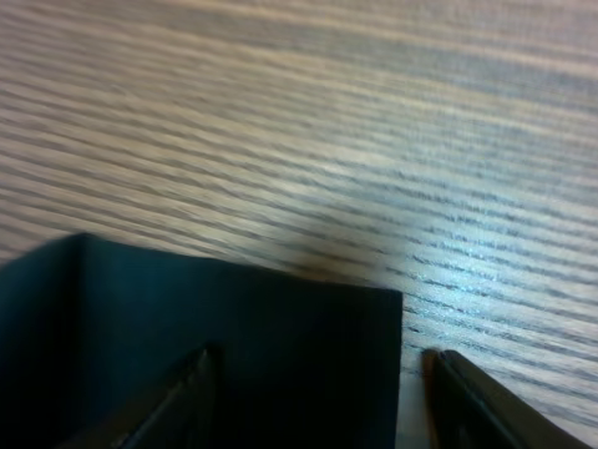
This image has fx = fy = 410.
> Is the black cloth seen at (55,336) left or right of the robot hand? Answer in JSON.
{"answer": "left"}
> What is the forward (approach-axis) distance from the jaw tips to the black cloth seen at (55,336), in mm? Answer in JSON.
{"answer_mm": 15}
